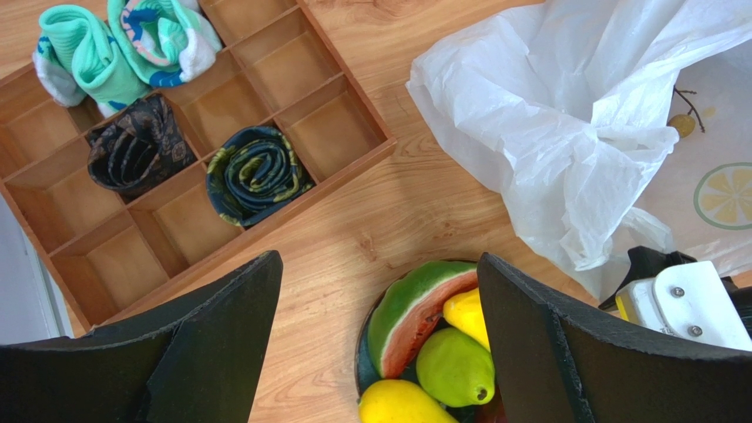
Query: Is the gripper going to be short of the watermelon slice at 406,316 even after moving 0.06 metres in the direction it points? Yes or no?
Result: yes
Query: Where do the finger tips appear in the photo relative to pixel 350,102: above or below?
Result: In the photo, the finger tips are below pixel 350,102.
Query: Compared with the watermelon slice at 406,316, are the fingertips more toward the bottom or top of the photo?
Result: The fingertips are closer to the top edge than the watermelon slice at 406,316.
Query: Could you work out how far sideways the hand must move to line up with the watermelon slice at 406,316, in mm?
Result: My estimate is 23 millimetres to the right.
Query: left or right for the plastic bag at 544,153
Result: From what I can see, right.
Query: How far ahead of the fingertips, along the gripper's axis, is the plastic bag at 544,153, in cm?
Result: Still 12.2 centimetres.
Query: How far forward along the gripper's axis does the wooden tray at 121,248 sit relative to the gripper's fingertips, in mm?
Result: Around 147 millimetres forward.
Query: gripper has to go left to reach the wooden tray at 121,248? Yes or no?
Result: yes
